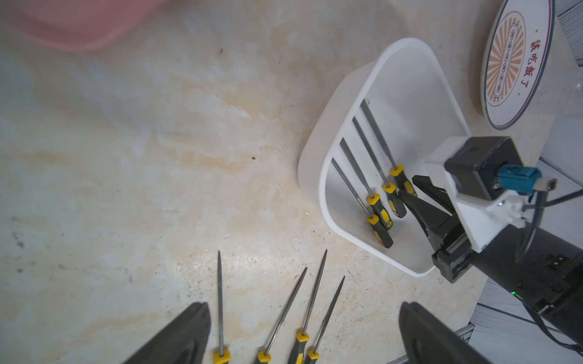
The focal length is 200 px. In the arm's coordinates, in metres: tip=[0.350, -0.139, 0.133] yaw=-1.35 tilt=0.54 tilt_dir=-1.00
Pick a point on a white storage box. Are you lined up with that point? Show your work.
White storage box: pixel (401, 84)
Where the gripper would land: (236, 213)
Error right in the picture ≈ 0.164 m
Error up in the picture ≈ 0.111 m
Picture right, in the arm's axes = (cos(yaw), sin(yaw)) = (cos(-1.35), sin(-1.35)) = (0.219, -0.976)
Picture up, in the arm's axes = (-sin(yaw), cos(yaw)) = (0.976, 0.219)
Move = error right × picture right + error up × picture up = 0.164 × (0.219, -0.976) + 0.111 × (0.976, 0.219) = (0.144, -0.136) m
New position = tip + move = (0.350, -0.139) + (0.144, -0.136) = (0.494, -0.275) m
Distance to move = √(0.144² + (-0.136)²) = 0.198 m
Lined up (within 0.02 m)? 0.198 ≥ 0.02, so no
